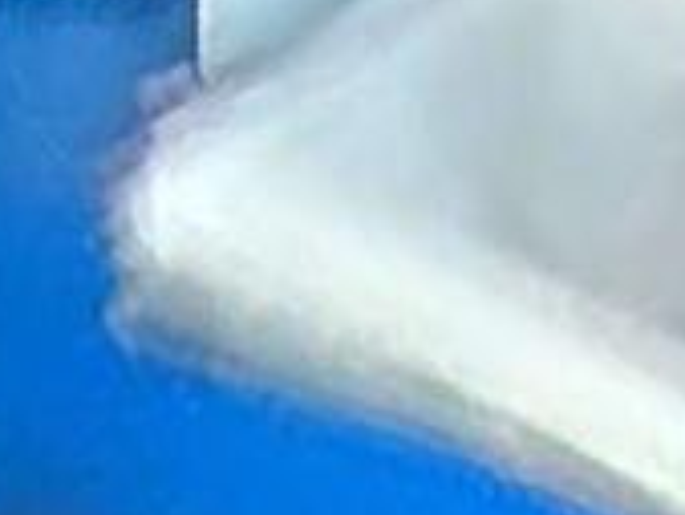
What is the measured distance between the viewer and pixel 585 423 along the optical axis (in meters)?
0.635

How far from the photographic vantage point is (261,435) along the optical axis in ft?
1.957

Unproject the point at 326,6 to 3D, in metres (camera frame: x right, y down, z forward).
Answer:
(-0.005, -0.076, 0.693)

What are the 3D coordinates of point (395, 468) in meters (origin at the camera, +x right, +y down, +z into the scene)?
(0.013, 0.053, 0.581)

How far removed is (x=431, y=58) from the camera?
729 millimetres

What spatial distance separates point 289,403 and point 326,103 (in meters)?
0.123

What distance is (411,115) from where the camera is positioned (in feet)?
2.348

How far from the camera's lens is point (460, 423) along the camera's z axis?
58.0 cm

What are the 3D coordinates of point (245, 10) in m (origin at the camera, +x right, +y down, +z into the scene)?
(-0.028, -0.073, 0.669)

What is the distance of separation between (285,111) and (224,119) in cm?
2.3

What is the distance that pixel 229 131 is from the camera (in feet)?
2.156

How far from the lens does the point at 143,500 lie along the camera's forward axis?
603 mm

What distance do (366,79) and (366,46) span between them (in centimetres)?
1.1

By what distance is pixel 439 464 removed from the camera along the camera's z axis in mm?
579

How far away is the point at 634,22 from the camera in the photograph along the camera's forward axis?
0.797 metres

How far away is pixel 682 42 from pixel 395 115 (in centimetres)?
14.4
